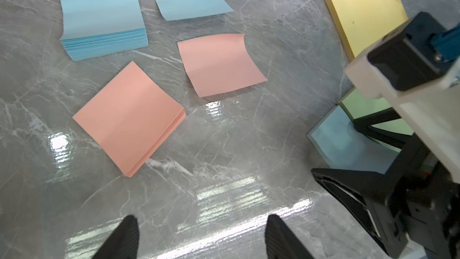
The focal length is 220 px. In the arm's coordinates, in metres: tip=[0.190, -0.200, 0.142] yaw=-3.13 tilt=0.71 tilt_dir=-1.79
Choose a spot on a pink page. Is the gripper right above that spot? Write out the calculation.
Pink page: at (220, 66)
Where the gripper would land: (178, 185)
Error right in the picture ≈ 0.044 m
Error up in the picture ≈ 0.117 m
Picture right, in the arm's axes = (cos(yaw), sin(yaw)) = (cos(-3.13), sin(-3.13)) = (-1.000, -0.012)
Picture up, in the arm's axes = (-sin(yaw), cos(yaw)) = (0.012, -1.000)
Move = error right * picture right + error up * picture up = 0.044 * (-1.000, -0.012) + 0.117 * (0.012, -1.000) = (-0.043, -0.118) m
New position = tip + move = (0.190, -0.200) + (-0.043, -0.118) = (0.147, -0.318) m
Length of the move = sqrt((-0.043)^2 + (-0.118)^2) = 0.126 m
Lined up (within 0.02 m)? 0.126 >= 0.02, so no
